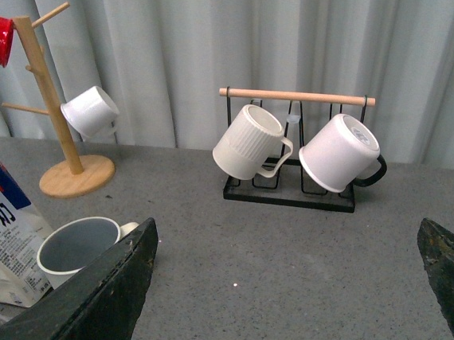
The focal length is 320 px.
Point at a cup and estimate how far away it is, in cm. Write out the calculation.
Location: (253, 134)
Endpoints: (233, 177), (275, 119)
Size in the image = sqrt((275 - 233)^2 + (177 - 119)^2) = 72 px
Real size ≈ 11.5 cm
Depth = focal length * real size / size in the image = 320 * 11.5 / 72 = 51.1 cm
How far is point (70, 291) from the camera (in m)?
0.067
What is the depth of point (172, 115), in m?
0.688
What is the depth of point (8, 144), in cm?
73.2
